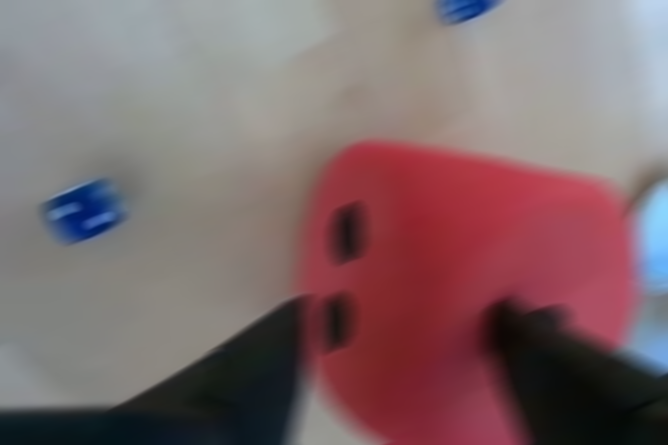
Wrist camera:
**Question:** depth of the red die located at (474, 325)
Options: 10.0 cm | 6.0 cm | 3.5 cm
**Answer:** 10.0 cm

